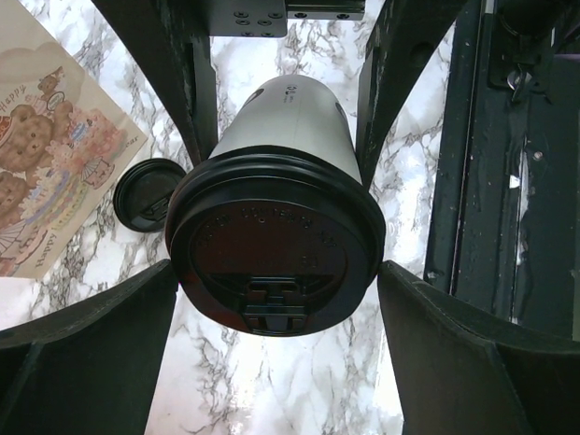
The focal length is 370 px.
Prompt: Estimate the camera's range to the surface at (316, 103). No need to be exact. Don't use digits.
Response: Eighteen centimetres

Prompt: Is the surface at (394, 105) more remote from the camera than the surface at (81, 389)? Reply YES or NO.
Response: YES

Prompt: What depth does the camera see the surface at (288, 317) at? No need to be exact. Don't use digits.
Response: Fifteen centimetres

Prompt: For this image, is the surface at (417, 398) less than 4.3 centimetres away from the camera? Reply YES or NO.
Response: NO

Prompt: Let me check the distance from the surface at (316, 103) to the surface at (288, 317). No need to be exact. Don't use digits.
Response: Ten centimetres

